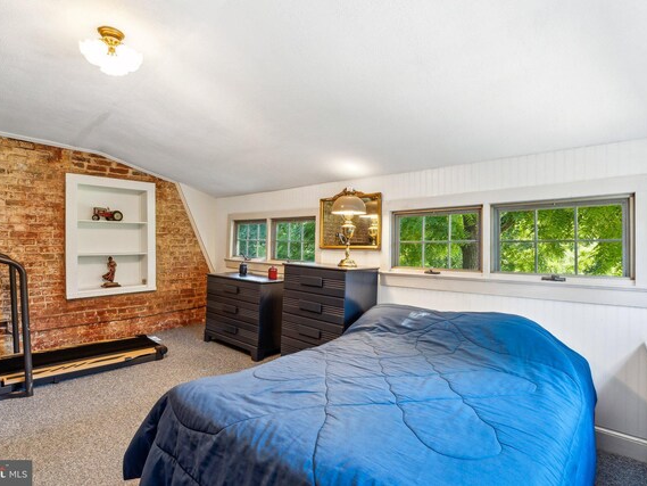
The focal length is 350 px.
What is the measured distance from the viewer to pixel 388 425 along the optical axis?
127cm

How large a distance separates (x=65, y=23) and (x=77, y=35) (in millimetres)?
99

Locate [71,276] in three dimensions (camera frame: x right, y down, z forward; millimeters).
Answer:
(-2791, 365, 3844)

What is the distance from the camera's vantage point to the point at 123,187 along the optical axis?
4265 millimetres

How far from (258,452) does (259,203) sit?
144 inches

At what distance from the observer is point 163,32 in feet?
6.30

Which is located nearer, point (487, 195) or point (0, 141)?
point (487, 195)

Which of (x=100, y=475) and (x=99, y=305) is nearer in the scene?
(x=100, y=475)

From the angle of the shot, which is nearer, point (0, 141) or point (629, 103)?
point (629, 103)

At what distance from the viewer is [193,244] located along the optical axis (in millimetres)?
5029

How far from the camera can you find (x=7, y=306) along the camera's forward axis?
3513 mm

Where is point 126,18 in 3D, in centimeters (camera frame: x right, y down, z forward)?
(-103, -117, 183)

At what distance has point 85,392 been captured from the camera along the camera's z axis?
2.85 m

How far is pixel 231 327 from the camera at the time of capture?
3.93m

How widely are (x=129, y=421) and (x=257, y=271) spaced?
2432 millimetres

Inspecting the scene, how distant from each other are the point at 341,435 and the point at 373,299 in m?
2.12

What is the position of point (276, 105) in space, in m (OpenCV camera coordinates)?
(-0.33, -0.97, 2.48)

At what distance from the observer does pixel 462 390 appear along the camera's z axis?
1593 mm

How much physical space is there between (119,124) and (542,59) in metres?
3.31

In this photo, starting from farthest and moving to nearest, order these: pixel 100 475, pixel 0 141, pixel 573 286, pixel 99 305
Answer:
pixel 99 305, pixel 0 141, pixel 573 286, pixel 100 475

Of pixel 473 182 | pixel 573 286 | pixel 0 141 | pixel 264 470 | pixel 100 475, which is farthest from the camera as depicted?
pixel 0 141

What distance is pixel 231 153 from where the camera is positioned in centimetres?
350

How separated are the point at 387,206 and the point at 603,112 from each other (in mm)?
1657
